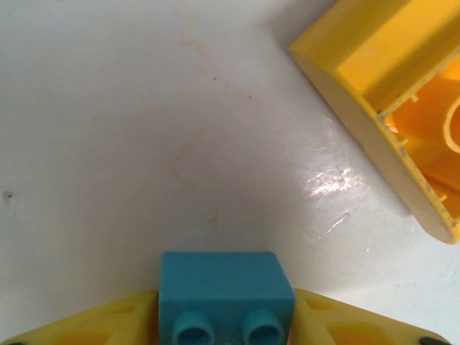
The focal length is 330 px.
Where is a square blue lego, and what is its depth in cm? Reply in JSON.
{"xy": [226, 302], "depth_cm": 7.5}
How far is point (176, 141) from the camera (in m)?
0.080
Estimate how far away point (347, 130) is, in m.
0.083
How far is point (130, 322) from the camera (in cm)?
7.2
